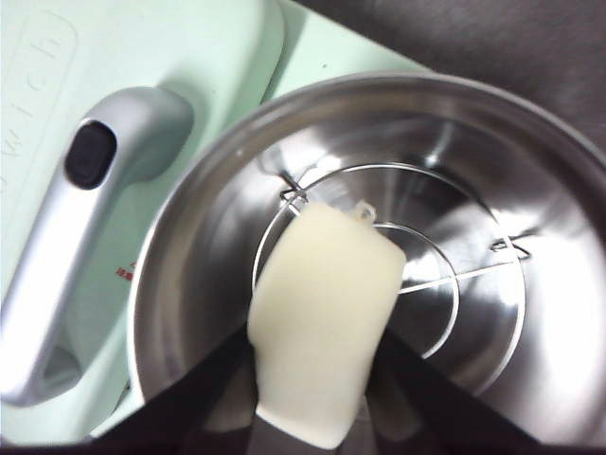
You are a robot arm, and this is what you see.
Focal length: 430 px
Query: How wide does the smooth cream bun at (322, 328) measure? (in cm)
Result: approx. 3.2 centimeters
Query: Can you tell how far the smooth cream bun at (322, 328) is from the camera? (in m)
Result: approx. 0.101 meters
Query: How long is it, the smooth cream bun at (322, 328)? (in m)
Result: approx. 0.056 meters
